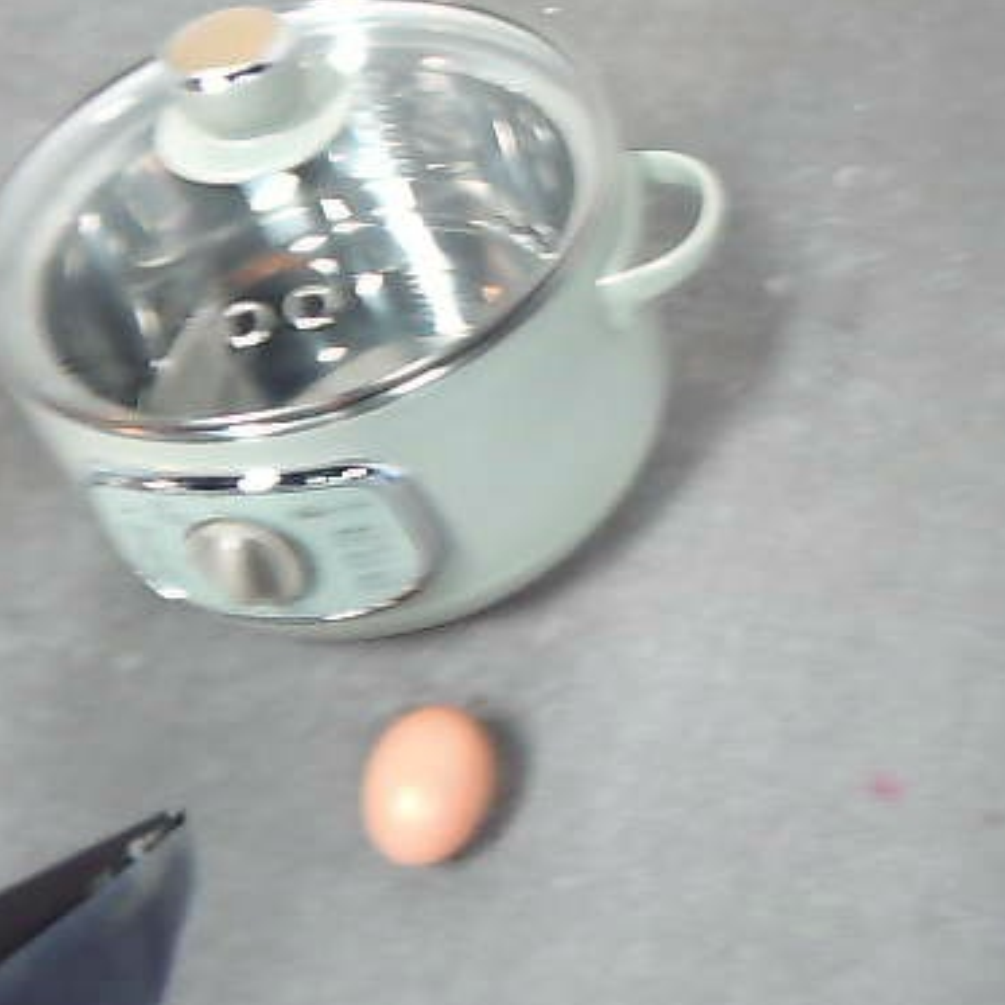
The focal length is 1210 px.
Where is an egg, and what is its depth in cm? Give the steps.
Location: (429, 790)
Endpoints: (429, 707), (429, 863)
Span in pixels = 863 − 707 = 156 px
Physical span ≈ 5.4 cm
Depth = focal length × physical span / span in pixels = 1210 × 5.4 / 156 = 41.9 cm
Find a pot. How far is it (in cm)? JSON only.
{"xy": [313, 292], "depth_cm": 52.5}
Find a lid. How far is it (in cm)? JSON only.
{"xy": [303, 208], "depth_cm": 50.1}
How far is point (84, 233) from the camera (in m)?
0.471
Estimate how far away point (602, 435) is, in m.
0.448
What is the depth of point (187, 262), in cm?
50.2
